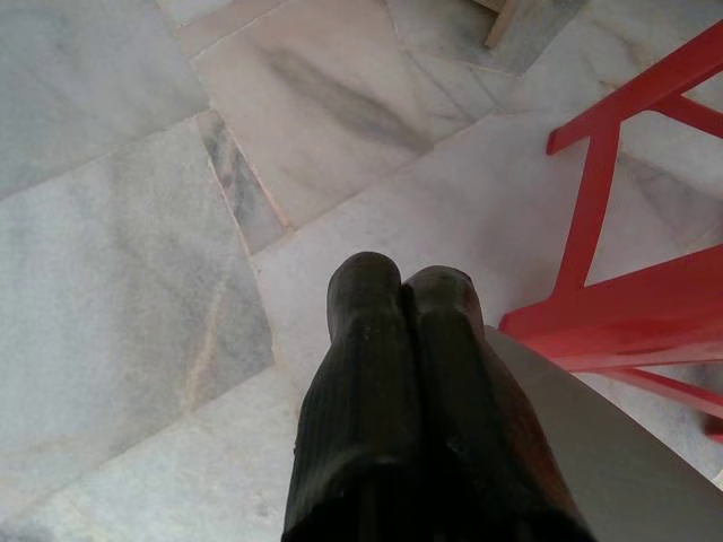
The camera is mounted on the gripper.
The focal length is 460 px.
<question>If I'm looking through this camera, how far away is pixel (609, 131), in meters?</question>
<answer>0.493 meters</answer>
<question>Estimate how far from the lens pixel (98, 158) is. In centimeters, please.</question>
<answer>56.0 centimeters</answer>
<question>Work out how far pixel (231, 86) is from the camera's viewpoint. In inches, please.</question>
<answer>23.4 inches</answer>
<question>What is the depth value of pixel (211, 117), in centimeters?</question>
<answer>58.3 centimeters</answer>
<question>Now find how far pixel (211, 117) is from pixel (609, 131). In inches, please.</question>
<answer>18.4 inches</answer>
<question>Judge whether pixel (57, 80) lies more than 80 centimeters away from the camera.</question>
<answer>no</answer>
